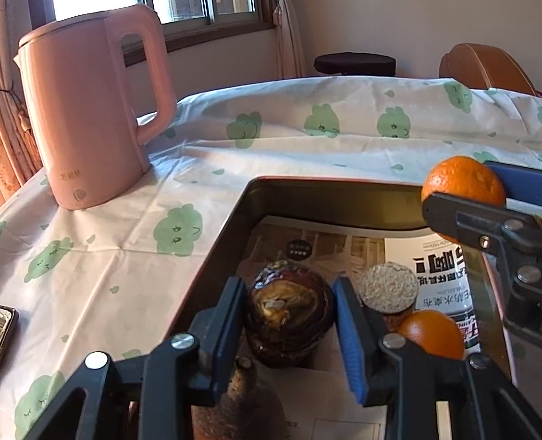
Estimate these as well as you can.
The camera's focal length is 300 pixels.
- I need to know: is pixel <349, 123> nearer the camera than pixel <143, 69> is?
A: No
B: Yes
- B
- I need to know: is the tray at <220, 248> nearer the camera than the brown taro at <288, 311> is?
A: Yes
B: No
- B
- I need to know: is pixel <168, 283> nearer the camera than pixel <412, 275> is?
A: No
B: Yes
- A
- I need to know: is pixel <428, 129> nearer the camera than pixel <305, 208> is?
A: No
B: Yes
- A
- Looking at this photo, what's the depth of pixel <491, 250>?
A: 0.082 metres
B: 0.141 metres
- A
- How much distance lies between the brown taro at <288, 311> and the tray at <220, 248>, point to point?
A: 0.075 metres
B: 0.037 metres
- A
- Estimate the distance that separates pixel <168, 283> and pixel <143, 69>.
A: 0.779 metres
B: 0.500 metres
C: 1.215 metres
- C
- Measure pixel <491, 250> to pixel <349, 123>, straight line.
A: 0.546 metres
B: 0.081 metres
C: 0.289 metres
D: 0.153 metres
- C
